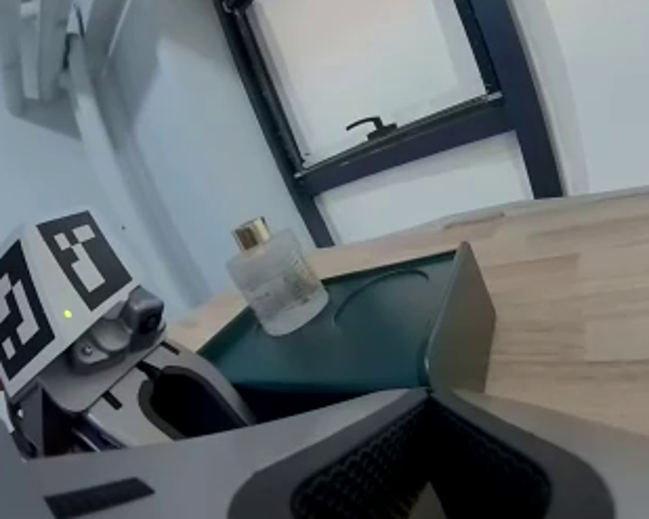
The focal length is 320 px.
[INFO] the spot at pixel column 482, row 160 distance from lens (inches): 29.1
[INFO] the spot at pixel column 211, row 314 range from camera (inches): 29.4
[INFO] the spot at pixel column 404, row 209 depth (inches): 39.2
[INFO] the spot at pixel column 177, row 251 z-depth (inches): 61.6
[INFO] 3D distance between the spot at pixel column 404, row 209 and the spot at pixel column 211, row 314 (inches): 24.9
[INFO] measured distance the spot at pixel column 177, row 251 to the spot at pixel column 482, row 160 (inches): 55.1
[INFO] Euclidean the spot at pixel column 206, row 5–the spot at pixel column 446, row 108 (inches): 38.1
